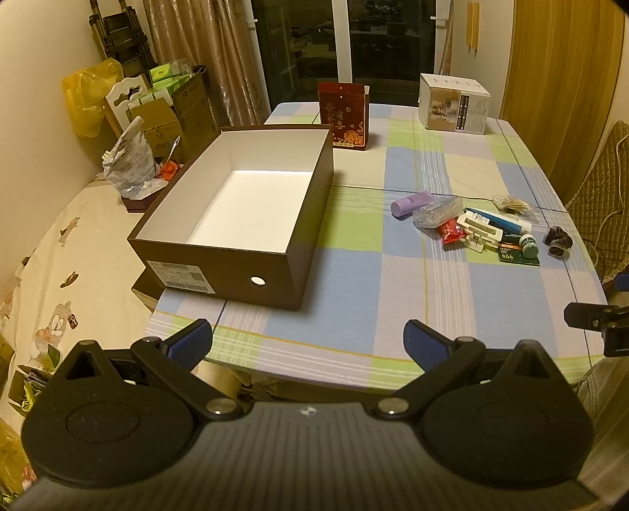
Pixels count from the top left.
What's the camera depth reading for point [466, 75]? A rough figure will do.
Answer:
Approximately 42 in.
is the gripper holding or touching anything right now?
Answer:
no, its jaws are open and there's nothing between them.
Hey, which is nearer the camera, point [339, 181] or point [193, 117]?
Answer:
Point [339, 181].
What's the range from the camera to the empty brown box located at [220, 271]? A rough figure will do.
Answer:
Approximately 15 in.
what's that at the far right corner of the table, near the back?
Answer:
a white box with a picture on it
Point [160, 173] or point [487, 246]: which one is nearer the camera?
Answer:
Point [487, 246].
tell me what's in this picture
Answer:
an open gripper faces a table with a checked tablecloth that has an open box, a couple of other boxes and a pile of small items on it, in a cluttered room with curtains and dark glass behind.
